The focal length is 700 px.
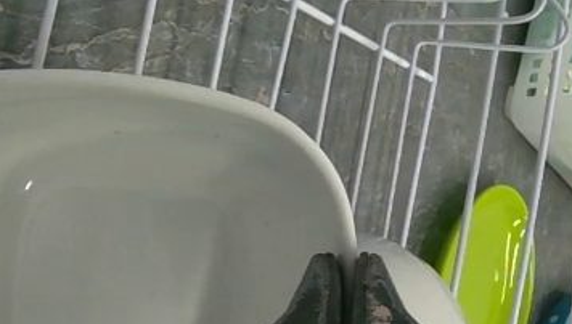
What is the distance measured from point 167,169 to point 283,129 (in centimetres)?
3.3

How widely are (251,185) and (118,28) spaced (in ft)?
0.31

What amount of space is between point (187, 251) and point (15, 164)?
0.146 feet

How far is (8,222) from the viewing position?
0.17 meters

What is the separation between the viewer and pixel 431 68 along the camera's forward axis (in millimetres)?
388

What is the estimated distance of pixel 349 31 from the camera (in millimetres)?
322

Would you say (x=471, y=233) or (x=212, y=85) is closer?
(x=212, y=85)

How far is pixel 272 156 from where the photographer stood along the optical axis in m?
0.16

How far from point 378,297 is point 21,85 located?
9.1 cm

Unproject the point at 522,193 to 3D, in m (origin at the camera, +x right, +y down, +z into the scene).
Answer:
(0.179, 0.024, 0.509)

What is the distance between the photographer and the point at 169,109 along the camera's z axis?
0.517ft

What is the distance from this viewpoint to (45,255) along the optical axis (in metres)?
0.17

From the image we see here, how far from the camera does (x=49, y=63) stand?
21.5cm

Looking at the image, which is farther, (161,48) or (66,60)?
(161,48)

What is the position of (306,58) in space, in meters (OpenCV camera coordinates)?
(0.009, -0.045, 0.304)

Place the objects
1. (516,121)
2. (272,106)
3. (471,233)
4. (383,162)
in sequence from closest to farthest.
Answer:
(272,106) < (383,162) < (471,233) < (516,121)

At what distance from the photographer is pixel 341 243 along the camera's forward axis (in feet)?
0.48

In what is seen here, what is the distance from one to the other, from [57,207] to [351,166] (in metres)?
0.19

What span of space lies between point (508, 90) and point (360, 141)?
0.18m

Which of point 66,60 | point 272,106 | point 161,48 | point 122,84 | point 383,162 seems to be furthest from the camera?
point 383,162

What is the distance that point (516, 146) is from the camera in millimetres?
493

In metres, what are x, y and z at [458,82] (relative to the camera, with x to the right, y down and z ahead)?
(0.105, -0.048, 0.414)

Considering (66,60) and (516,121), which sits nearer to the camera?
(66,60)
